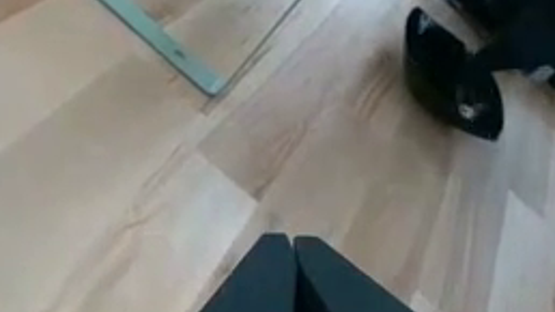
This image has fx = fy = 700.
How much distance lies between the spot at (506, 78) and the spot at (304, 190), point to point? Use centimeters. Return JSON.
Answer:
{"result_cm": 31}
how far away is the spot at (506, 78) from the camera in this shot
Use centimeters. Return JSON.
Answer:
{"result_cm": 58}
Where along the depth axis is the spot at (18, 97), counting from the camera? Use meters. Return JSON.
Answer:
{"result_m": 0.27}
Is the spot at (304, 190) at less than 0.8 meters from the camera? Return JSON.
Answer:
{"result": true}
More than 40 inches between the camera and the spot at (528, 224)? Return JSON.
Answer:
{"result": false}
